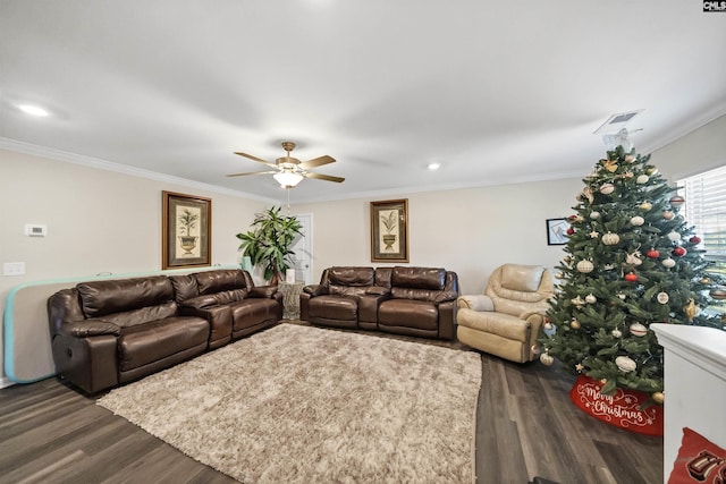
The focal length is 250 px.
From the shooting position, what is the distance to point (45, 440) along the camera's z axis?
1.77 meters

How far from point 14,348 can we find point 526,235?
6.47 meters

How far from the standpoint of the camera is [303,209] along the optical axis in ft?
19.4

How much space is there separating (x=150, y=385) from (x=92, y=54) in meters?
2.73

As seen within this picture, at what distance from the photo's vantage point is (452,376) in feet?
8.43

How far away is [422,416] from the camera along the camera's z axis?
6.47 feet

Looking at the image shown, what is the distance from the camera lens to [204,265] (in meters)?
4.45

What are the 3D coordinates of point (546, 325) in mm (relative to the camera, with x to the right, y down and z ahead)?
(1799, 824, 2449)

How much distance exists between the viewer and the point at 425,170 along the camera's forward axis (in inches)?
149

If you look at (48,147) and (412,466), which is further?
(48,147)

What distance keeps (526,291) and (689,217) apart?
168 centimetres

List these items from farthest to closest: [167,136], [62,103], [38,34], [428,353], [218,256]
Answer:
[218,256], [428,353], [167,136], [62,103], [38,34]

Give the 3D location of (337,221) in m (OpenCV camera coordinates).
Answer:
(-0.57, -0.45, 5.53)

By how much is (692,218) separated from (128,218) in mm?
6558

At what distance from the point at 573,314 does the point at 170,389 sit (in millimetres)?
3750

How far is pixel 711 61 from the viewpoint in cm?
151

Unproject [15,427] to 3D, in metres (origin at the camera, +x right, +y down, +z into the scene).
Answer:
(-2.64, 1.41, 1.89)

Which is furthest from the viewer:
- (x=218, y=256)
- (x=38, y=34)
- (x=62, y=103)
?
(x=218, y=256)

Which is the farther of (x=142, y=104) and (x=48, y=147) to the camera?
(x=48, y=147)

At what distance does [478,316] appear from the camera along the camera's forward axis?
3.12m

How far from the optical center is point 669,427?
992 mm

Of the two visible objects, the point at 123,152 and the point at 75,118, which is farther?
the point at 123,152

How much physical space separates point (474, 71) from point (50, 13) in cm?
224
